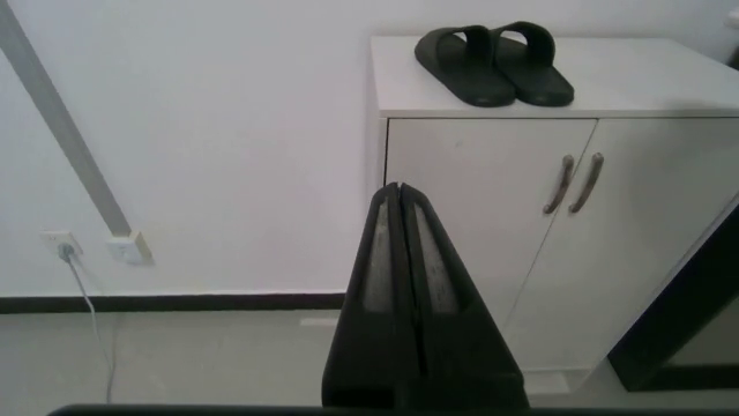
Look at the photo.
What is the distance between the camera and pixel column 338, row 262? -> ~35.7 in
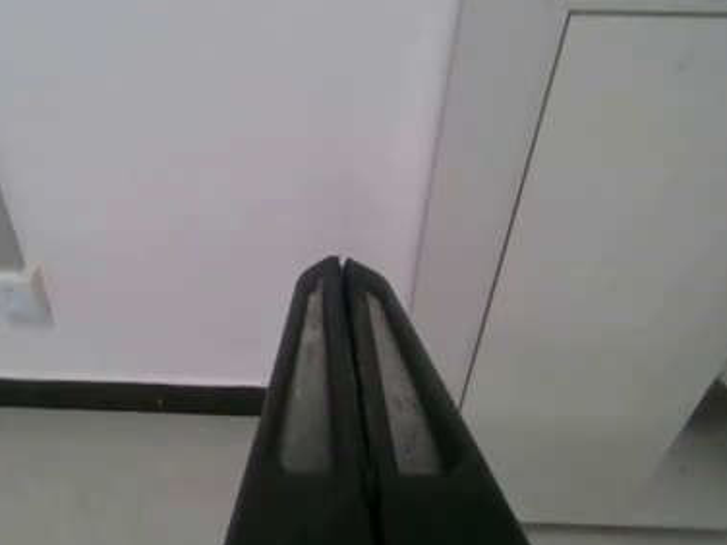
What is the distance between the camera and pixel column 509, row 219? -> ~19.3 in
